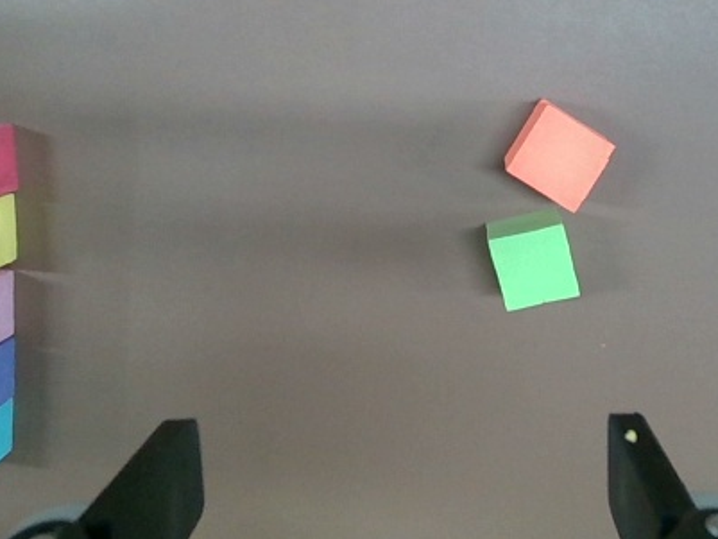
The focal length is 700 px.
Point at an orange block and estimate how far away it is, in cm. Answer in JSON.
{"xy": [561, 156], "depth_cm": 51.6}
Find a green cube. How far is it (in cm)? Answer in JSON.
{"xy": [529, 246], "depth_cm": 53.0}
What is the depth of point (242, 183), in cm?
59.6
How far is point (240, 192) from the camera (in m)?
0.60
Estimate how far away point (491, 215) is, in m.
0.59
